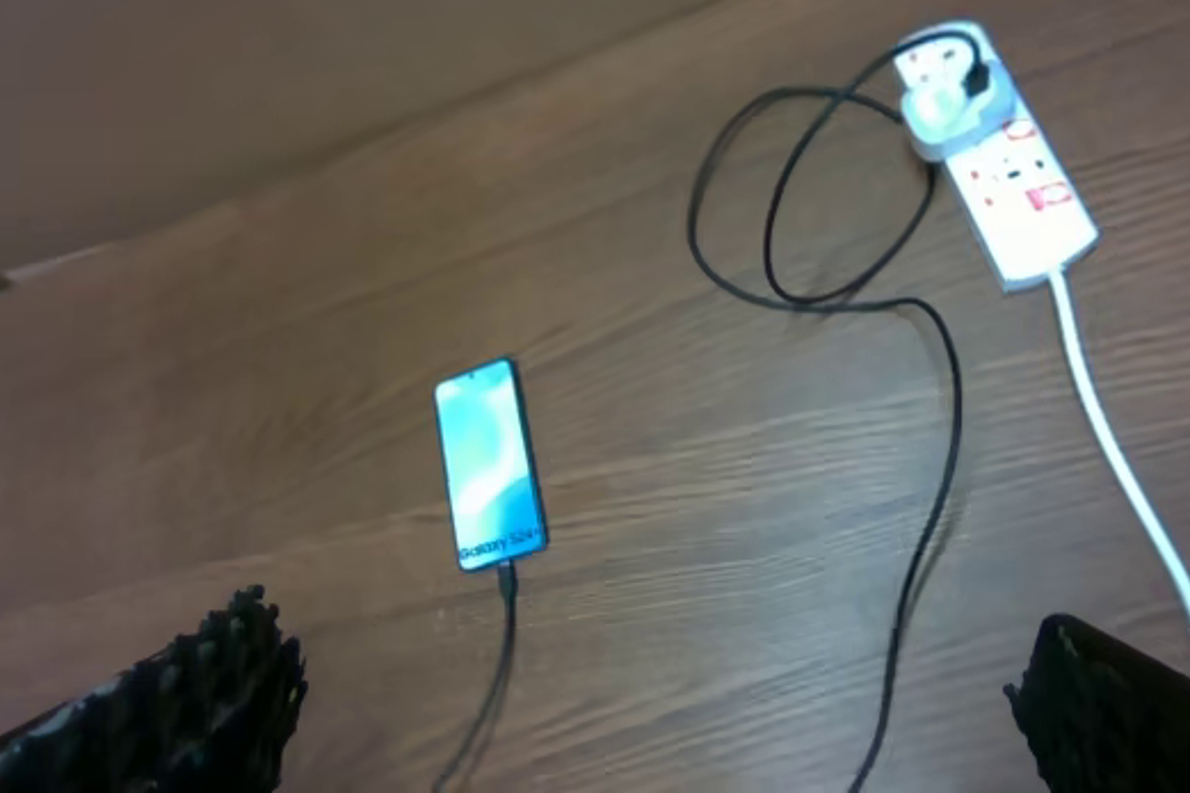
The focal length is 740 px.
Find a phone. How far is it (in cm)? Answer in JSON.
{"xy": [499, 517], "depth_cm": 56.9}
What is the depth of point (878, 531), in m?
0.49
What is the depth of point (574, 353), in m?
0.59
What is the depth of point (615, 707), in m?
0.51
